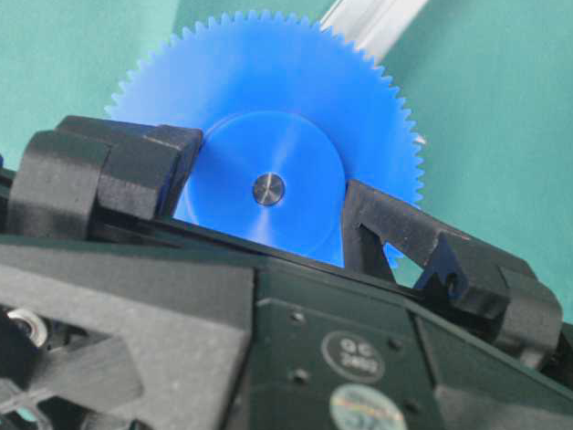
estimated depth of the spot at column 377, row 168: 0.184 m.
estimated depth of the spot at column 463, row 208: 0.283 m.
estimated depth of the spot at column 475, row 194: 0.283 m.
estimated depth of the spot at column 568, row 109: 0.284 m.
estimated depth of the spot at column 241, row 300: 0.096 m.
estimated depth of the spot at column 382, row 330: 0.096 m.
